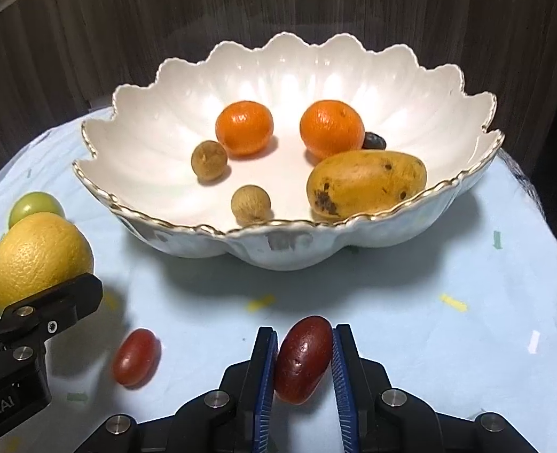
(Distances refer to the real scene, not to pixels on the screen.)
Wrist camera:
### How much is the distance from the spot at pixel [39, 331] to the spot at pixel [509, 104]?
Approx. 74.7 centimeters

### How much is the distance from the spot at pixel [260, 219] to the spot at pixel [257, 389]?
Approx. 12.2 centimeters

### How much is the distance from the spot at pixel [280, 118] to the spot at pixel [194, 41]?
Approx. 36.3 centimeters

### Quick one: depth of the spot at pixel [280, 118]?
Approx. 29.7 centimeters

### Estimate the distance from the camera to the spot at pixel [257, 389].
Approx. 7.8 centimeters

